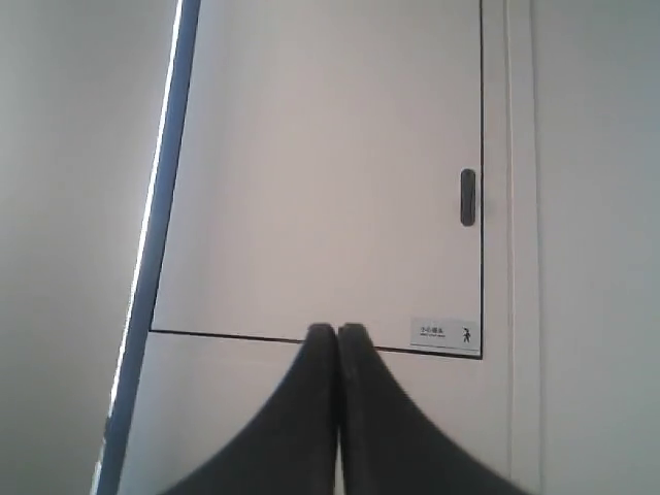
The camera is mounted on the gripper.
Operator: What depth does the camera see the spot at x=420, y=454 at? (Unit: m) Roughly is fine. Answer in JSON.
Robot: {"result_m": 0.07}
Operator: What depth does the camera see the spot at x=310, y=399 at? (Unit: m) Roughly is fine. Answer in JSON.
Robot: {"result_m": 0.08}
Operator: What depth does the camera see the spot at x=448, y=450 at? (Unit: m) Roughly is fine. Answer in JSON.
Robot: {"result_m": 0.07}
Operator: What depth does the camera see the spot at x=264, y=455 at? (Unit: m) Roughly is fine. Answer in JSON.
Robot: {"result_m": 0.07}
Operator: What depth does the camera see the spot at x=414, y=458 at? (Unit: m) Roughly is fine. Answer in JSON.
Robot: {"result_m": 0.07}
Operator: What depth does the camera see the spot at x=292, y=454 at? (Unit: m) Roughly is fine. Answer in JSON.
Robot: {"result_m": 0.07}
